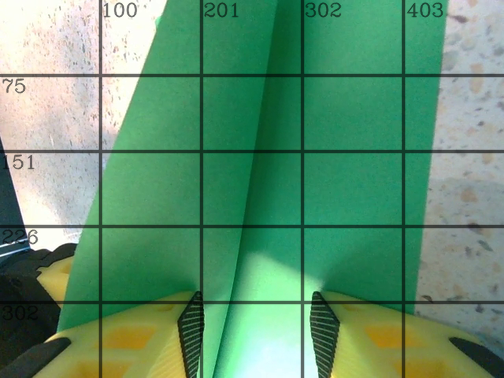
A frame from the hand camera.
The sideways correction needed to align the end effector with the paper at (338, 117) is 2.0 cm to the right.
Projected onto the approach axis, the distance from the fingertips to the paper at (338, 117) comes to 0.8 cm.
